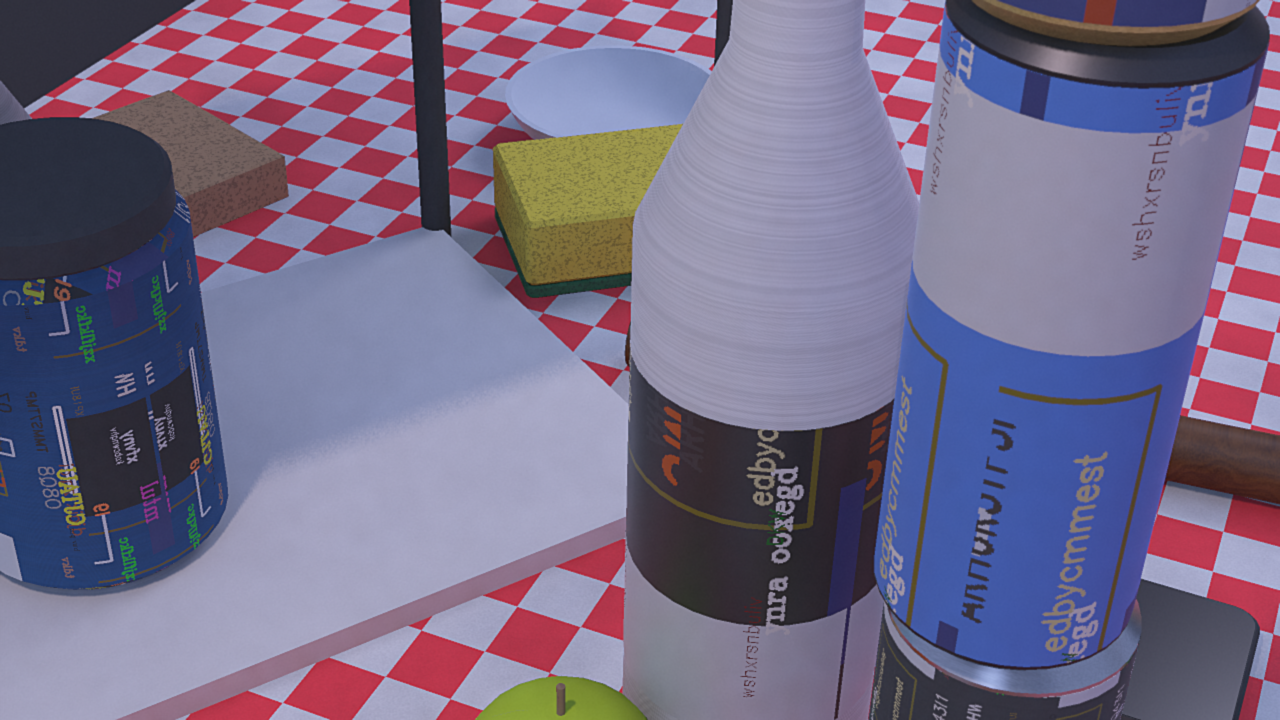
(1) Work out how far the bowl at (603, 91) is from the can at (1053, 327). [inches] Answer in JSON.
Solution: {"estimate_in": 24.7}
(2) How much distance lies between the point at (321, 643) and the point at (2, 496), point to point, in inches? Answer in JSON.
Solution: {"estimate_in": 4.4}
(3) distance camera the bowl at (603, 91)
[inches] Answer in JSON.
Solution: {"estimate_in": 36.0}
